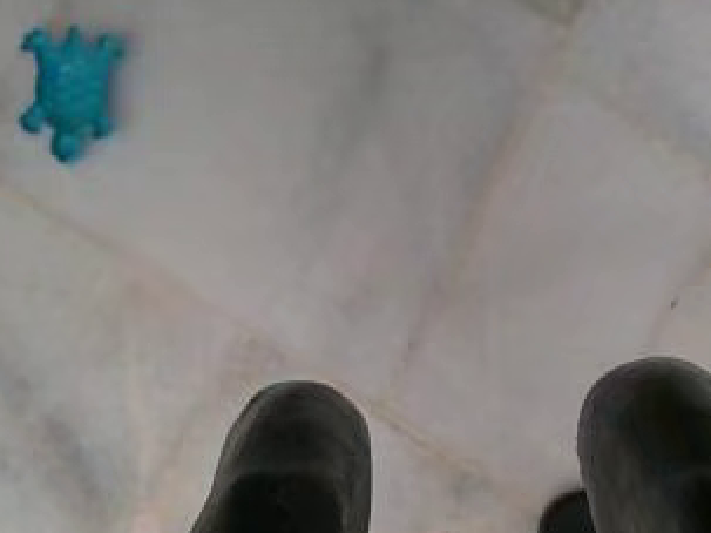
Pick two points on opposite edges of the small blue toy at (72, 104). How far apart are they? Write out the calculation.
True size ~ 9.1 cm
Edge pixels: (72, 27), (72, 160)
Size in the image = 160 - 27 = 133 px
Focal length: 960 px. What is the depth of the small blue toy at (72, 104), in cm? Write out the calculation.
Distance = focal length * true size / size in the image = 960 * 9.1 / 133 = 65.7 cm
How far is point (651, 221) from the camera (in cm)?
62.9
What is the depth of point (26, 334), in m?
0.665
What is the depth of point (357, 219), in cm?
64.6
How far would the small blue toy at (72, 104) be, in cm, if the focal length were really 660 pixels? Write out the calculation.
Distance = focal length * true size / size in the image = 660 * 9.1 / 133 = 45.2 cm
